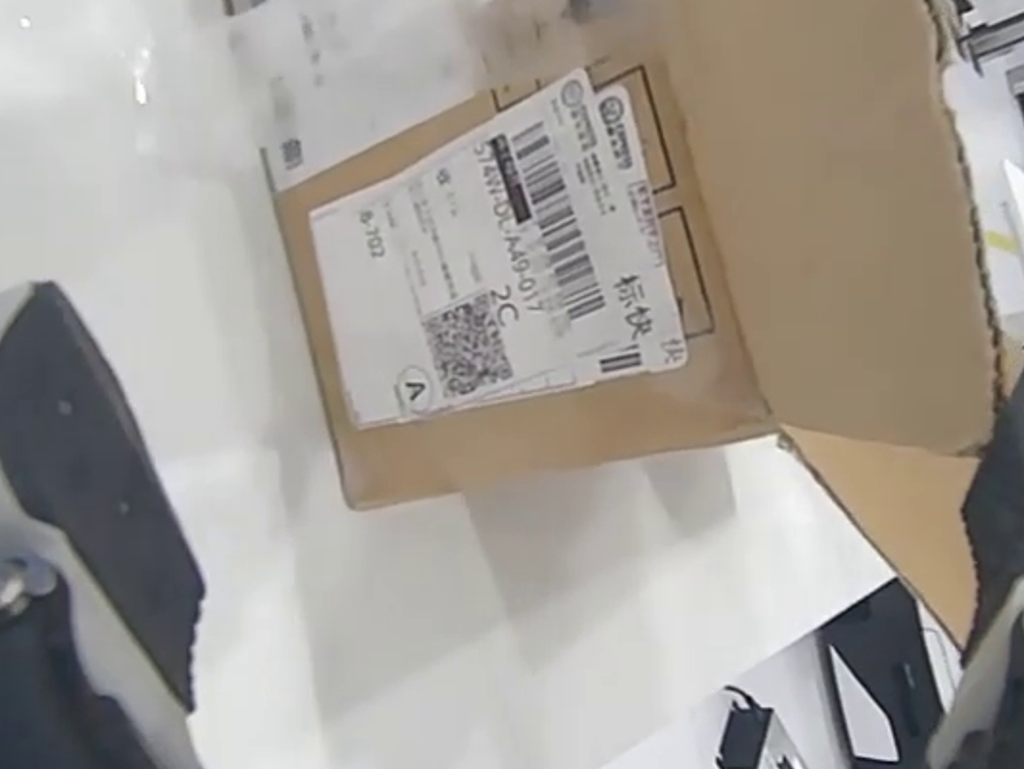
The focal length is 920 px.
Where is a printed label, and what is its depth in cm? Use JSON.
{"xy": [512, 268], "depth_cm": 26.4}
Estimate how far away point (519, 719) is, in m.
0.362
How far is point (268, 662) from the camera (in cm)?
28.1
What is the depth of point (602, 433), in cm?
25.2
